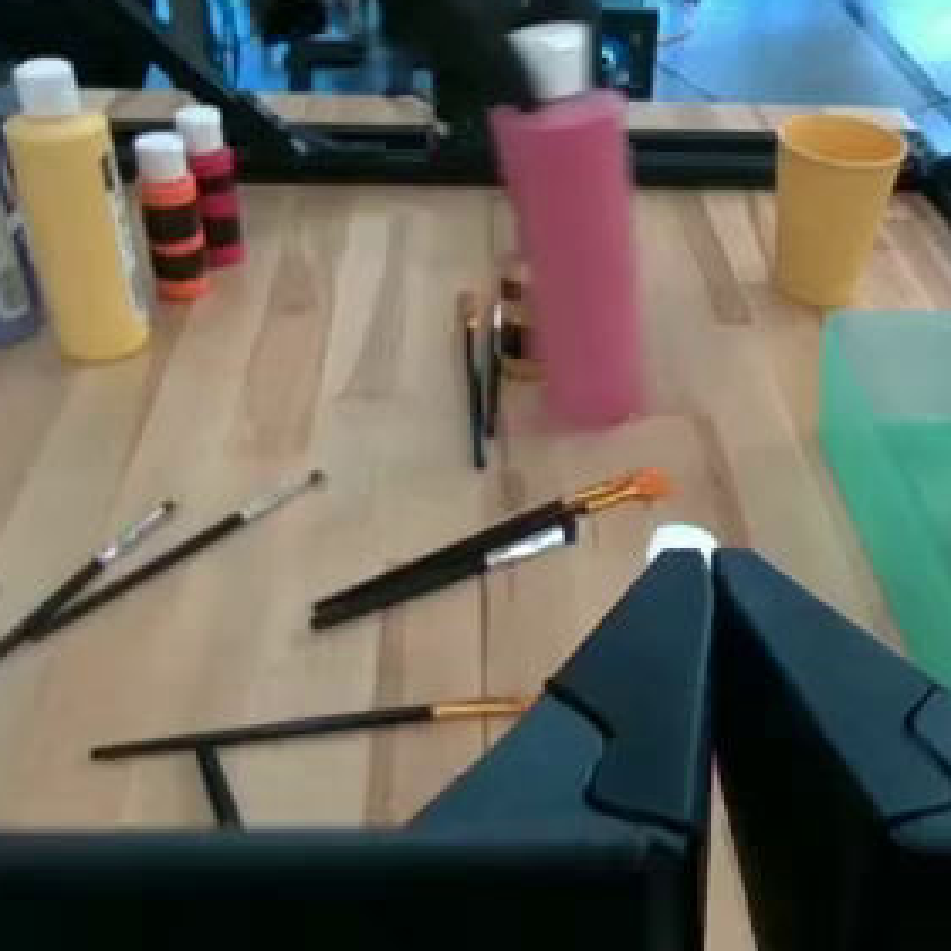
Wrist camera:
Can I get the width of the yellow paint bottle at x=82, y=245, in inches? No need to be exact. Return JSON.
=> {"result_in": 2}
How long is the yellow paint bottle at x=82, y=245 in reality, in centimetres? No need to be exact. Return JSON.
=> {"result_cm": 16}
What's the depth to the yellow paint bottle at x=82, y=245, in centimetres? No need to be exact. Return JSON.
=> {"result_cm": 58}
